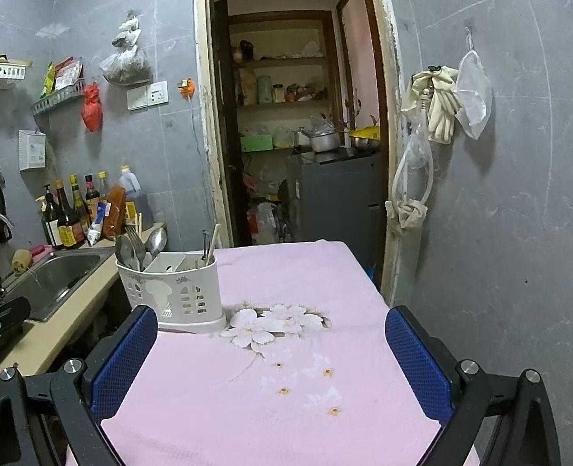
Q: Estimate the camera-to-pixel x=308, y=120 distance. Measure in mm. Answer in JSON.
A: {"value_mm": 2171}
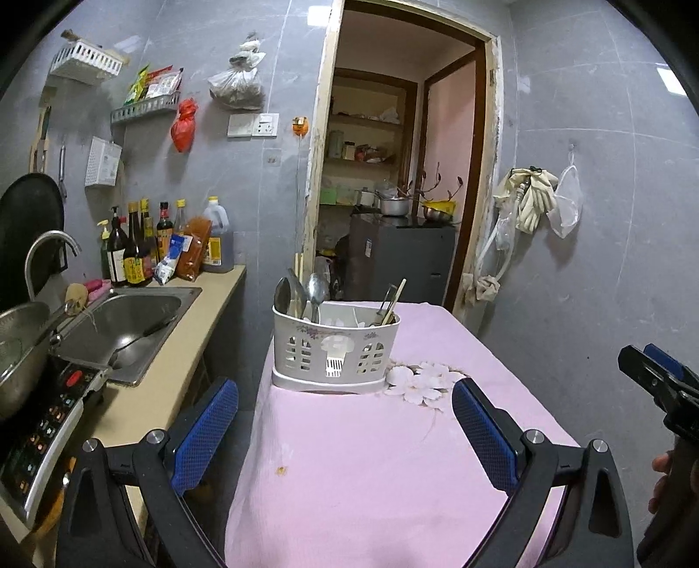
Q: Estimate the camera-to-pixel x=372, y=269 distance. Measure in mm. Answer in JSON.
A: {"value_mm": 1412}
